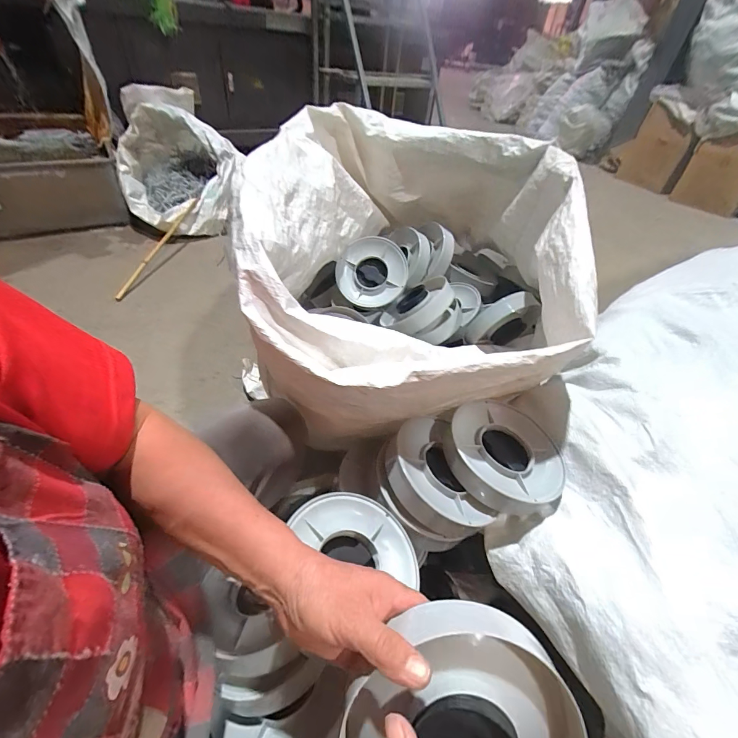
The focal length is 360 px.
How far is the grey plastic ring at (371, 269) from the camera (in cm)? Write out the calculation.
Edge pixels: (371, 236), (371, 310)
True size ≈ 16.5 cm
Size in the image = 310 - 236 = 74 px
Depth = focal length × true size / size in the image = 360 × 16.5 / 74 = 80.3 cm
